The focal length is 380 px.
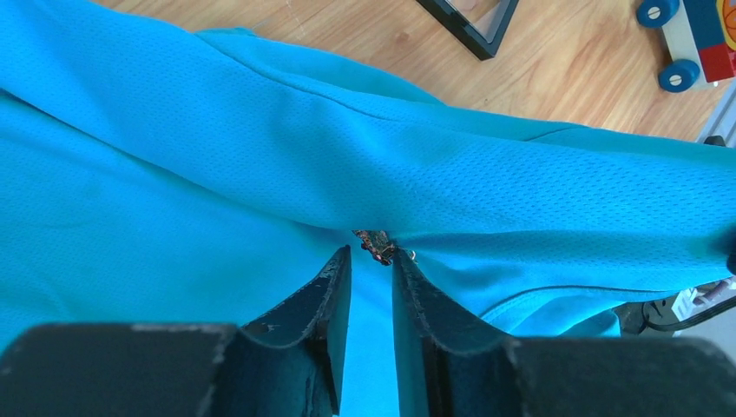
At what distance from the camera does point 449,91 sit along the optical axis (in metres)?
0.236

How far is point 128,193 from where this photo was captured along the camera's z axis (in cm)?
15.8

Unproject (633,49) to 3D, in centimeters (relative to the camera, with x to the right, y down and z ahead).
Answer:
(22.8, -14.3, 32.8)

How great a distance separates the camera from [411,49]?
0.729ft

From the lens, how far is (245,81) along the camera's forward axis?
5.34 inches

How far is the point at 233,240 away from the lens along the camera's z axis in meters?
0.178

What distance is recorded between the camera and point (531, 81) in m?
0.270

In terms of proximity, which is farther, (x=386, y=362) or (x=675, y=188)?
(x=386, y=362)

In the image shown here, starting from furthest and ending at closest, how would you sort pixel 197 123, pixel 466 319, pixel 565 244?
pixel 197 123
pixel 565 244
pixel 466 319

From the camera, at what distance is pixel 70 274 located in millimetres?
150

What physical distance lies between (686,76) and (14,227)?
47.2cm

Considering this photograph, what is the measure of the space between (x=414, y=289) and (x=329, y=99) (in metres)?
0.073

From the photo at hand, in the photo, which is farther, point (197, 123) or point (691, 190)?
point (197, 123)

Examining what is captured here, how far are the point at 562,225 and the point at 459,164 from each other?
3.5 cm

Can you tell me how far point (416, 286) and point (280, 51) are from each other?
117 mm

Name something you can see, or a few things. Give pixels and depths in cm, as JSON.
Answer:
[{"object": "brooch", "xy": [375, 246], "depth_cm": 14.3}]

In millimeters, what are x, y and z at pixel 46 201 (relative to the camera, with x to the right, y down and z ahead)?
(-129, -4, 146)

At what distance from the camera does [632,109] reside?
0.330 m
